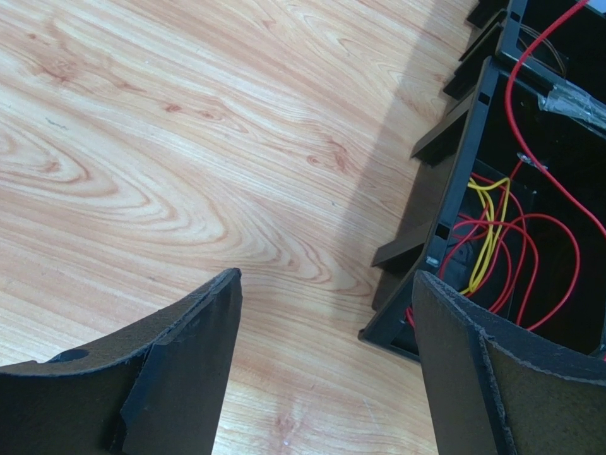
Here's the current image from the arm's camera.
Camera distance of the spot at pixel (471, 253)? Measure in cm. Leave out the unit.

28.7

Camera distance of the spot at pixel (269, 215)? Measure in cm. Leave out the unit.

26.5

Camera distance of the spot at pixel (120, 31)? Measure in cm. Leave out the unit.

27.6

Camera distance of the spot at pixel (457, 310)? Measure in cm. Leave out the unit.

10.1

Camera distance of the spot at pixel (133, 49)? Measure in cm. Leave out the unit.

27.4

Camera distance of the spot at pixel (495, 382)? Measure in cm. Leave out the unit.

7.3

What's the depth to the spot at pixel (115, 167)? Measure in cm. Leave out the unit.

25.1

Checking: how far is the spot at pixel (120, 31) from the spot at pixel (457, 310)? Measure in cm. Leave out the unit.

27.9

